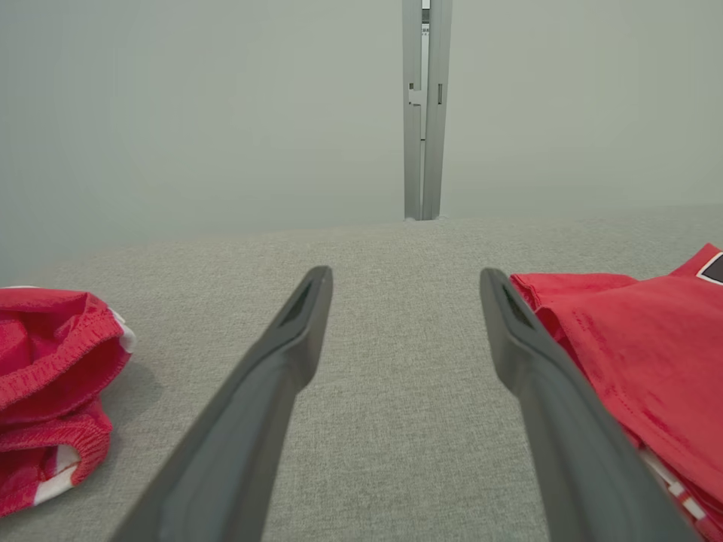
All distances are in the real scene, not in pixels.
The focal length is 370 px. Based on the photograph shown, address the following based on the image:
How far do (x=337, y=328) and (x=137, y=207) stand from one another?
0.660m

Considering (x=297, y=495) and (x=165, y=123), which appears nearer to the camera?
(x=297, y=495)

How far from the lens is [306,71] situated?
63.7 centimetres

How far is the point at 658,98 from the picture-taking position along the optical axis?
669mm

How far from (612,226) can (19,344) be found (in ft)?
1.817

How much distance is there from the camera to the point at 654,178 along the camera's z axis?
0.765 m

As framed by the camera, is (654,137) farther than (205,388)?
Yes

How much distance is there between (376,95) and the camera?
661 mm

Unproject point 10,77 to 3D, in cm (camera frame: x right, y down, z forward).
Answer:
(-59.7, -32.9, 62.5)

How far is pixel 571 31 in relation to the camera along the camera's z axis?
605mm

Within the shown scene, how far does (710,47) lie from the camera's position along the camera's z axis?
0.619 m

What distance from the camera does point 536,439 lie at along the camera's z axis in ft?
0.239

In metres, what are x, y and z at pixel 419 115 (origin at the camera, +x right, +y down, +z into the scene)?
(0.109, -0.296, 0.681)

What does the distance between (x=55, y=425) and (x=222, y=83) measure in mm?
604

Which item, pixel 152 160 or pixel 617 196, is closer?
pixel 152 160

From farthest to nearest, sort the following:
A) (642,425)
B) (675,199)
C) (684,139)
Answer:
(675,199), (684,139), (642,425)

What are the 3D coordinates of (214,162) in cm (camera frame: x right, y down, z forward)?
(-28.1, -20.9, 71.9)

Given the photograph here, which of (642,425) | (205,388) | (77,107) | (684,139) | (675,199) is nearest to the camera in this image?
(642,425)

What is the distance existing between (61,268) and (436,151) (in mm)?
614

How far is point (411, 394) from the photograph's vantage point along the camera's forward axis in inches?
9.28

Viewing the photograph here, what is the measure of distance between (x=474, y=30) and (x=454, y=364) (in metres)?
0.613

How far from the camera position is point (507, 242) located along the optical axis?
0.397 meters

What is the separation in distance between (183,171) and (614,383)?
2.497ft
